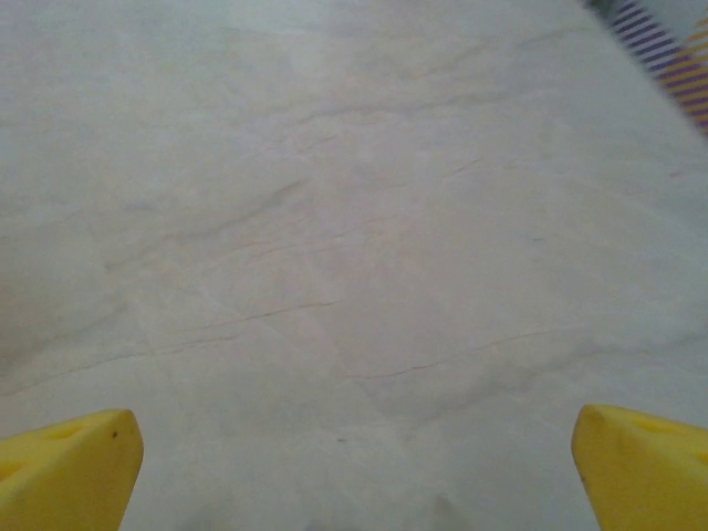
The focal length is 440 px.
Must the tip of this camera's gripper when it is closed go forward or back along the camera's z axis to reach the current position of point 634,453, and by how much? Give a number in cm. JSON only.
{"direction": "back", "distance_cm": 1.8}

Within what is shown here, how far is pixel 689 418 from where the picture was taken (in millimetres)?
159

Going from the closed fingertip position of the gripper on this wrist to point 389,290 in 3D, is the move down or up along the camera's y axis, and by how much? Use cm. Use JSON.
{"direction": "up", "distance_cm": 2.5}

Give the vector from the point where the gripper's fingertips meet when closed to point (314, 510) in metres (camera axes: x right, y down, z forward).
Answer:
(-0.012, 0.041, 0.042)

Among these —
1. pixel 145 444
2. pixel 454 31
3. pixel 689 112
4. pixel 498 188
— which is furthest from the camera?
pixel 689 112

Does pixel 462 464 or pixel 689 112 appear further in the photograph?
pixel 689 112

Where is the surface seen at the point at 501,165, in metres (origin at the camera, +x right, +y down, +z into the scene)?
(0.082, -0.054, 0.231)

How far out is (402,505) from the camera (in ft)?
0.450

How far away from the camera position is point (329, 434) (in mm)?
148

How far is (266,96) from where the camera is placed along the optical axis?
0.253 meters

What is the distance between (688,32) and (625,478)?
1.343 feet

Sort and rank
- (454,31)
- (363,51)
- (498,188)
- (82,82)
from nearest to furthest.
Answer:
(498,188), (82,82), (363,51), (454,31)

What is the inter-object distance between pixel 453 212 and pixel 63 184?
18.7cm

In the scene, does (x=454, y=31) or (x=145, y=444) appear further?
(x=454, y=31)

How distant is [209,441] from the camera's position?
0.145 meters

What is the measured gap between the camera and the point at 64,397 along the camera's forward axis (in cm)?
15.0

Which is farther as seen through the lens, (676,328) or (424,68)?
(424,68)

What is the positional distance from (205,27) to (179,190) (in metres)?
0.155

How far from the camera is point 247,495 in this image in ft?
0.447

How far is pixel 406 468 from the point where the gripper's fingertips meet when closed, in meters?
0.062

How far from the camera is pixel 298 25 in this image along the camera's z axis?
11.90 inches

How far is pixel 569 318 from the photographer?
0.180 metres

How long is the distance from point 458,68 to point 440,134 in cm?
7.2

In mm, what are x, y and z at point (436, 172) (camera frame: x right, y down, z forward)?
(45, -49, 225)

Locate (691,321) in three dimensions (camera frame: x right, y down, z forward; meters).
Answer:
(0.146, 0.023, 0.183)

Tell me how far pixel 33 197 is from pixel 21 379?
9.2 centimetres

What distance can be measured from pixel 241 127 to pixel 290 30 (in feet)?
0.358
